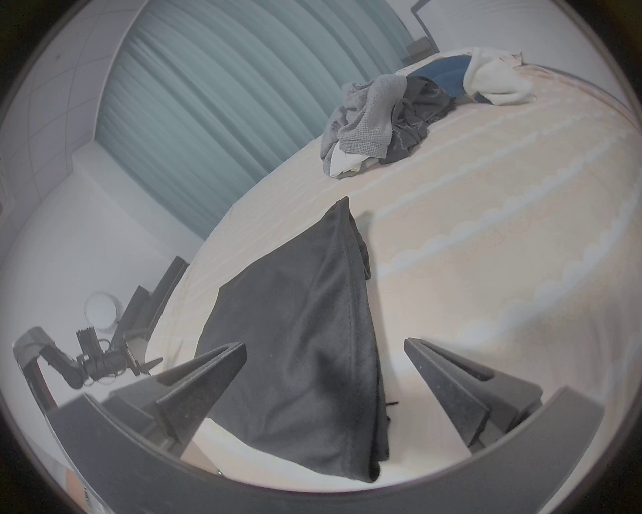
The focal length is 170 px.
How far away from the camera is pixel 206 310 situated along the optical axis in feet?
1.154

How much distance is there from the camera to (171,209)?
1.957 meters

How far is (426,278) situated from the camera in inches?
4.66

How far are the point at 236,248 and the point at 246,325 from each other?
13.26 inches

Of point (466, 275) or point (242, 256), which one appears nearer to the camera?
point (466, 275)

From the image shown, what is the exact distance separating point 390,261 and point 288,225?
233 mm

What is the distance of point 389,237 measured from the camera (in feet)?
0.540

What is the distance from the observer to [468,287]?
9.4cm

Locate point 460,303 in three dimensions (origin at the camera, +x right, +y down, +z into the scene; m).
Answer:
(0.092, 0.030, 0.093)

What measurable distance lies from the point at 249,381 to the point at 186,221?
2.770m

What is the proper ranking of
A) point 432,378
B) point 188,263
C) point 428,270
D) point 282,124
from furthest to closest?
point 188,263, point 282,124, point 428,270, point 432,378

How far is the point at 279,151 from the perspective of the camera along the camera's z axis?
55.37 inches

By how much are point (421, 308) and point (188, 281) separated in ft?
3.113

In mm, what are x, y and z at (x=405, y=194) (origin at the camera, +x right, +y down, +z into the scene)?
(100, -75, 187)

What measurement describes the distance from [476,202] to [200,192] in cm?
239.8

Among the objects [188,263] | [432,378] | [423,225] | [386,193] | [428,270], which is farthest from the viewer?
[188,263]

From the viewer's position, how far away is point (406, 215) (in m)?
0.168

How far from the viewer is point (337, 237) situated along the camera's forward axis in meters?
0.172

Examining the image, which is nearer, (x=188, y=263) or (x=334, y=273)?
(x=334, y=273)

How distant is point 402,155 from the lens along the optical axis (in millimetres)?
231

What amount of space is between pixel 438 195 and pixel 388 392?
0.594 feet

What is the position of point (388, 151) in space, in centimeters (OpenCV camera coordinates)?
(10.6, -16.7, 23.7)

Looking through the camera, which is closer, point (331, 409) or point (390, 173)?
point (331, 409)
